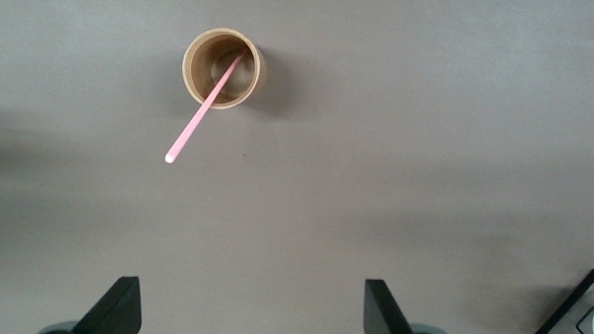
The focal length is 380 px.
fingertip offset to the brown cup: left by 79 mm, then up by 126 mm, then forward by 332 mm
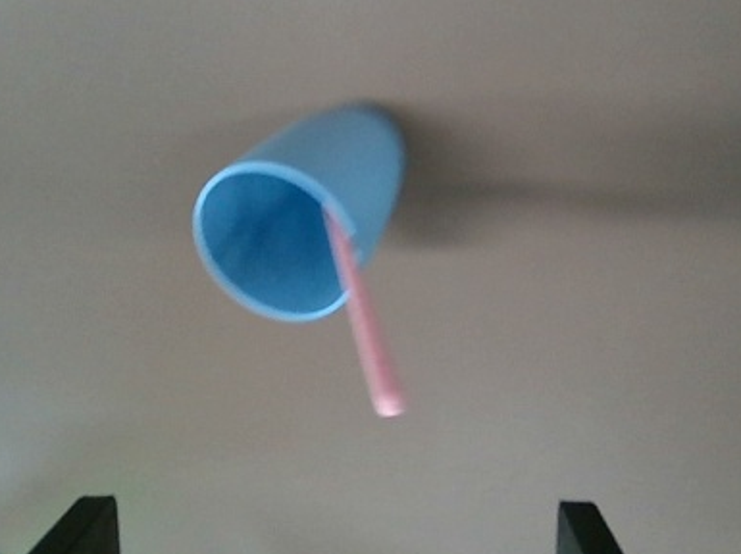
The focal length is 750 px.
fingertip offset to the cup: left by 54 mm, then up by 44 mm, then forward by 214 mm
